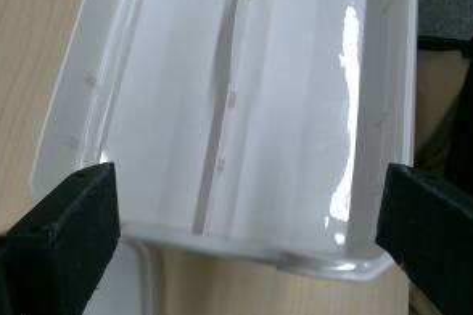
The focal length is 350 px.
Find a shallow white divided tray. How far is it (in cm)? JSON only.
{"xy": [274, 90], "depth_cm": 20.6}
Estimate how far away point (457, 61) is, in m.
0.408
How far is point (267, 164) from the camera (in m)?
0.195
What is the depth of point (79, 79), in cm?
19.3
